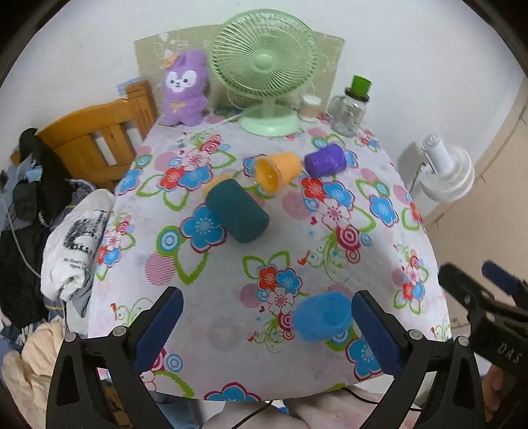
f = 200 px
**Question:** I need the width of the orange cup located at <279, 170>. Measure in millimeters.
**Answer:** 94 mm or so.

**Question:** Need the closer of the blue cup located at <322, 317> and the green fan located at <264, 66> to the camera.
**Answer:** I'd say the blue cup.

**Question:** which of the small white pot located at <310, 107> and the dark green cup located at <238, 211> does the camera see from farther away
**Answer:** I'd go with the small white pot.

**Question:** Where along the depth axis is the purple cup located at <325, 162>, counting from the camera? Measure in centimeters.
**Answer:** Approximately 38.6 cm.

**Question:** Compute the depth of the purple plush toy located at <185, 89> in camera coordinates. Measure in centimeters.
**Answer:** Maybe 41.1 cm.

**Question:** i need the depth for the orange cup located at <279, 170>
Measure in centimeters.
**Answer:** 33.7 cm or so.

